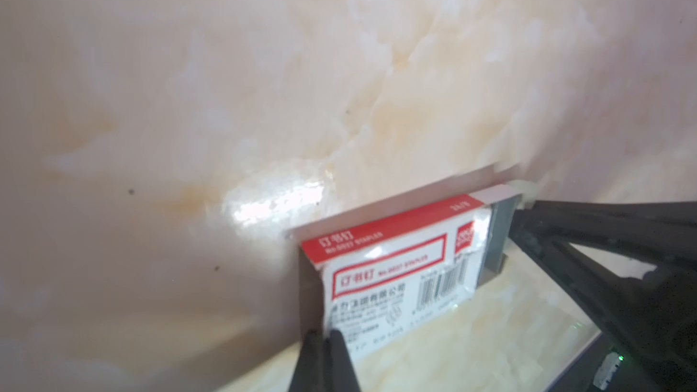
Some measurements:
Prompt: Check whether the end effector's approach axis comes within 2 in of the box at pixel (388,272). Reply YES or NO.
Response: YES

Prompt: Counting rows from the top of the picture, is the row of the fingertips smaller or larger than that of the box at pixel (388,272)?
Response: larger

